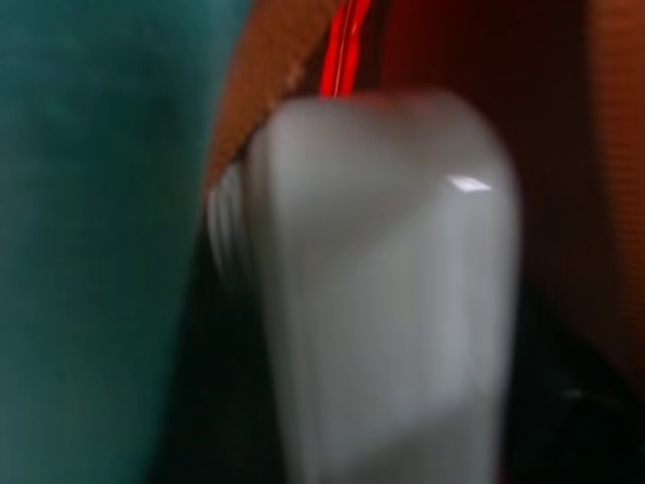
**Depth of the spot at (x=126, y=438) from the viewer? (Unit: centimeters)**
I'd estimate 6.1 centimeters.

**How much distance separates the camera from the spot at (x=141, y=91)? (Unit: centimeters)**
Roughly 6.2 centimeters.

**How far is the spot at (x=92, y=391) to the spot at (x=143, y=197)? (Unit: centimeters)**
3.2 centimeters

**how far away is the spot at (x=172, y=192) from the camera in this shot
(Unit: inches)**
I'd say 2.4 inches.

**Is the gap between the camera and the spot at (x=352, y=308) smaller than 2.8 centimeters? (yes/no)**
no

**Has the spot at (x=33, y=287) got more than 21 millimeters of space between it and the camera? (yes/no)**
yes

